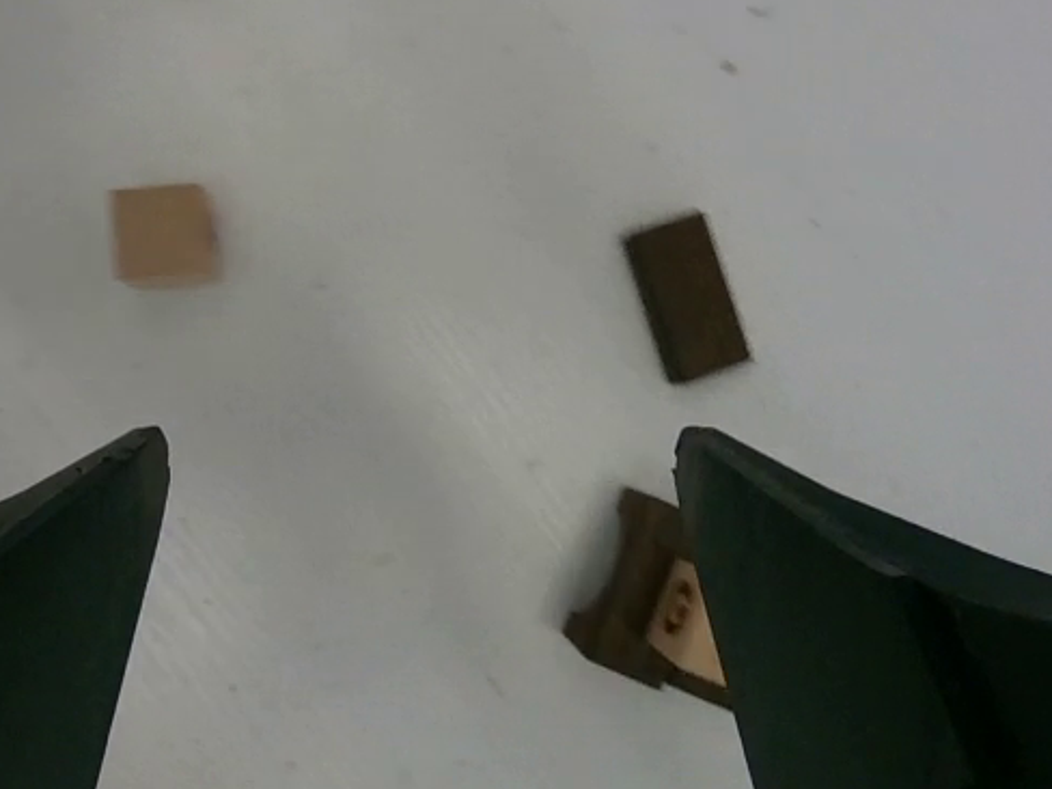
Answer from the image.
A tool is carried from the light tan cube near [162, 225] straight over to the dark brown block near [673, 261]. Does it head right or left in the picture? Answer in JSON. -> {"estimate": "right"}
If paper is unrolled rightward across the image from beyond both, which of the dark brown block near [673, 261] or the light tan cube near [162, 225] vanishes under it first? Answer in JSON. -> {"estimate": "the light tan cube"}
